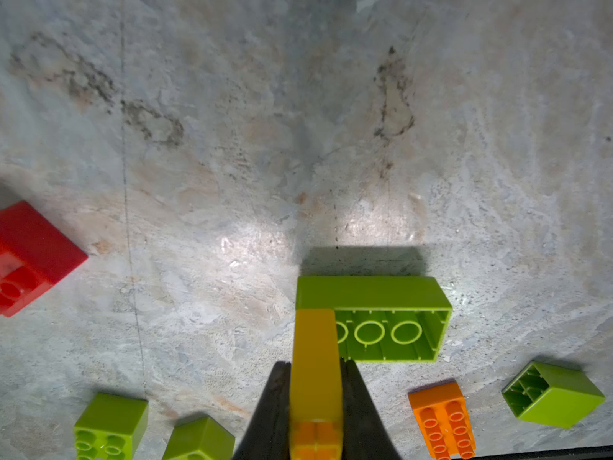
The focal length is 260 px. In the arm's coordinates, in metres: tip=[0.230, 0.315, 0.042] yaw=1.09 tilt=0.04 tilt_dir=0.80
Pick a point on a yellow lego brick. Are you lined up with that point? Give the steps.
Yellow lego brick: at (315, 398)
Where the gripper would land: (309, 294)
Offset right in the image: about -0.001 m
Offset up in the image: about 0.017 m (measured in the arm's xy plane; from this camera angle, the point appears below the landing spot)
Image right, in the arm's axes = (cos(yaw), sin(yaw)) = (cos(1.09), sin(1.09)) = (0.462, 0.887)
Image up, in the arm's axes = (-sin(yaw), cos(yaw)) = (-0.887, 0.462)
Move = offset right * image right + offset up * image up = -0.001 * (0.462, 0.887) + 0.017 * (-0.887, 0.462) = (-0.016, 0.007) m
Target = tip + move = (0.230, 0.315) + (-0.016, 0.007) = (0.214, 0.322) m
Distance to move = sqrt((-0.016)^2 + 0.007^2) = 0.017 m
Lined up (within 0.02 m)? 0.017 < 0.02, so yes
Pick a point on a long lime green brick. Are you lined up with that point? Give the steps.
Long lime green brick: at (392, 312)
Where the gripper would land: (309, 294)
Offset right in the image: about 0.035 m
Offset up in the image: about 0.007 m (measured in the arm's xy plane; from this camera angle, the point appears below the landing spot)
Image right, in the arm's axes = (cos(yaw), sin(yaw)) = (cos(1.09), sin(1.09)) = (0.462, 0.887)
Image up, in the arm's axes = (-sin(yaw), cos(yaw)) = (-0.887, 0.462)
Move = offset right * image right + offset up * image up = 0.035 * (0.462, 0.887) + 0.007 * (-0.887, 0.462) = (0.010, 0.034) m
Target = tip + move = (0.230, 0.315) + (0.010, 0.034) = (0.240, 0.349) m
Distance to move = sqrt(0.010^2 + 0.034^2) = 0.035 m
Lined up (within 0.02 m)? 0.035 >= 0.02, so no
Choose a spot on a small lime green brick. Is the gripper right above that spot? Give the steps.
Small lime green brick: at (200, 439)
Where the gripper would land: (309, 294)
Offset right in the image: about -0.070 m
Offset up in the image: about -0.102 m
Image right, in the arm's axes = (cos(yaw), sin(yaw)) = (cos(1.09), sin(1.09)) = (0.462, 0.887)
Image up, in the arm's axes = (-sin(yaw), cos(yaw)) = (-0.887, 0.462)
Move = offset right * image right + offset up * image up = -0.070 * (0.462, 0.887) + (-0.102) * (-0.887, 0.462) = (0.058, -0.109) m
Target = tip + move = (0.230, 0.315) + (0.058, -0.109) = (0.288, 0.206) m
Distance to move = sqrt(0.058^2 + (-0.109)^2) = 0.123 m
Lined up (within 0.02 m)? 0.123 >= 0.02, so no
